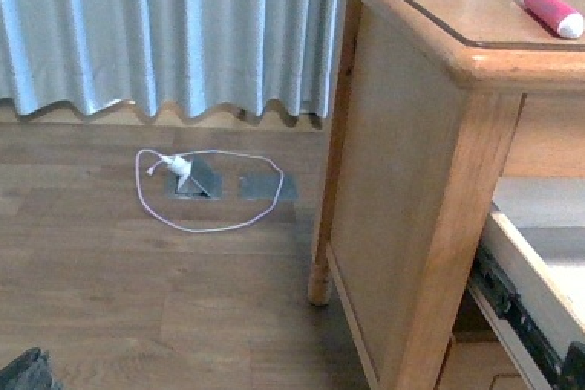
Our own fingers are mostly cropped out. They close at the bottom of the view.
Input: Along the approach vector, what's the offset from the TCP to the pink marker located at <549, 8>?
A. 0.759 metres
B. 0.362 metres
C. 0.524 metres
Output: B
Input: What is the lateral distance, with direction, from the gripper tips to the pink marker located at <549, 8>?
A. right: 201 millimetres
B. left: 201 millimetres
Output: A
